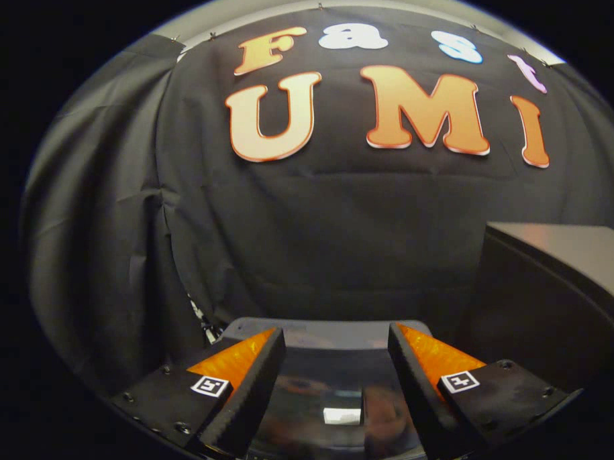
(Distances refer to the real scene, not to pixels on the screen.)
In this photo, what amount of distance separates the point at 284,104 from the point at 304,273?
59.3cm

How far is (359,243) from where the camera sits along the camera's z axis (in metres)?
0.594

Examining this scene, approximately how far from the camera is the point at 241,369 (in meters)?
0.085

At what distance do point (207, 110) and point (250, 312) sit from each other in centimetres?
88.6

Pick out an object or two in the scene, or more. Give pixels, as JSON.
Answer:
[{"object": "dark glossy lid", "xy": [331, 389]}, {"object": "washing machine", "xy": [331, 332]}]

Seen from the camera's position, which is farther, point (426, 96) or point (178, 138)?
point (178, 138)

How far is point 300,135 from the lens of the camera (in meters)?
0.559

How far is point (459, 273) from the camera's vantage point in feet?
1.768

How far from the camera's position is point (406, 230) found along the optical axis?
1.807 ft

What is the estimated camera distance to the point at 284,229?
64.4 cm

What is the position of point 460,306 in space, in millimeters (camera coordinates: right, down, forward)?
(508, 290, 563)

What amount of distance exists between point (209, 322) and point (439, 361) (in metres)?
0.920

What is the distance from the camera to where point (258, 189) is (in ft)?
2.088

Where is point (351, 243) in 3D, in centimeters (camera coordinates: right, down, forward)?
(12.2, 4.1, 59.9)

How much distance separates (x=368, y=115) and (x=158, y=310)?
974mm

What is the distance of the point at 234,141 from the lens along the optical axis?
613 mm
